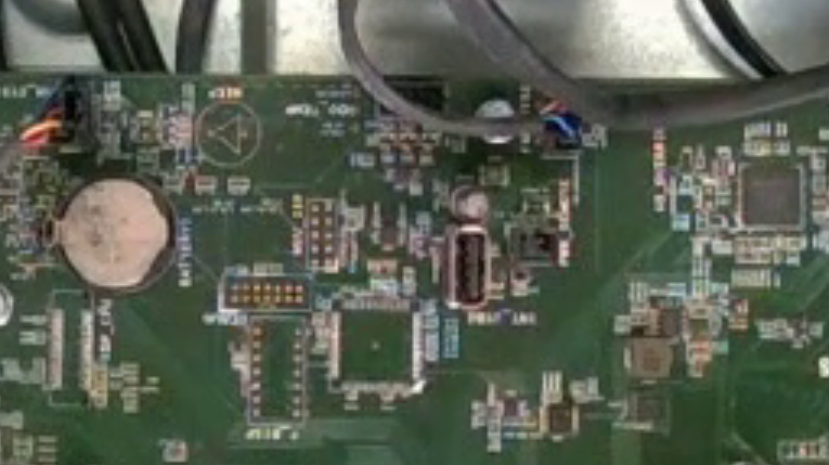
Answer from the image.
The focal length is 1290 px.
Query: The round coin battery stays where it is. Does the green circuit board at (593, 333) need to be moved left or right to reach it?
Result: left
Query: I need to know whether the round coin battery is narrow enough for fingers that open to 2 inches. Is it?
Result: yep
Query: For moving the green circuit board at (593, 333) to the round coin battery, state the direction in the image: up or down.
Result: up
